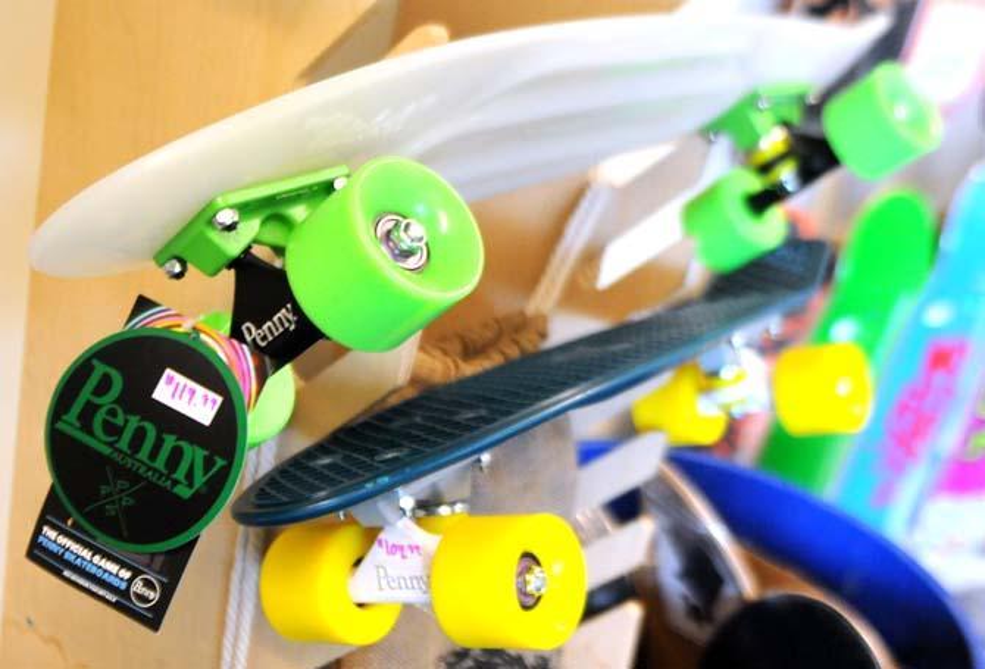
If I drew a straight line from the black plastic skateboard deck near (524,394) to the yellow skateboard wheel near (509,581), how long would it be (cm)? Round it. Answer in JSON.
Answer: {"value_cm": 11}
If I drew a straight line from the white skateboard deck near (455,121) to point (319,308), how long would it be (cm)? Round it. Answer in JSON.
Answer: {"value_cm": 12}
what's the real distance point (910,112) to point (681,521)
Give it in cm. Round it. Answer in JSON.
Answer: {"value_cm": 33}
what is distance of the white skateboard deck near (455,121) to the camera
Give it in cm. Round it. Answer in JSON.
Answer: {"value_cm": 65}
